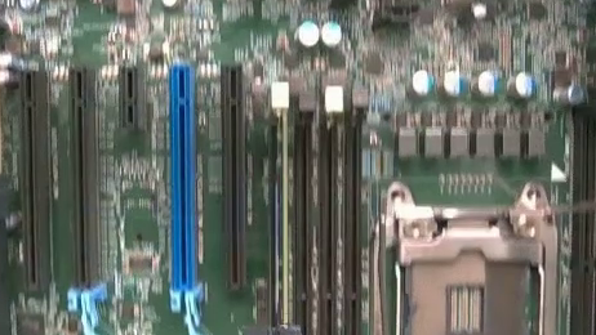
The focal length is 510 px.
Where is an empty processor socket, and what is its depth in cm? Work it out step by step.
Location: (466, 305)
Endpoints: (393, 298), (556, 296)
Size in the image = √((556 − 393)² + (298 − 296)²) = 163 px
True size ≈ 6.8 cm
Distance from the camera = focal length × true size / size in the image = 510 × 6.8 / 163 = 21.3 cm
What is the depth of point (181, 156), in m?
0.203
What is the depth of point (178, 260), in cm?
20.3
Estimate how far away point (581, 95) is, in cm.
20.0
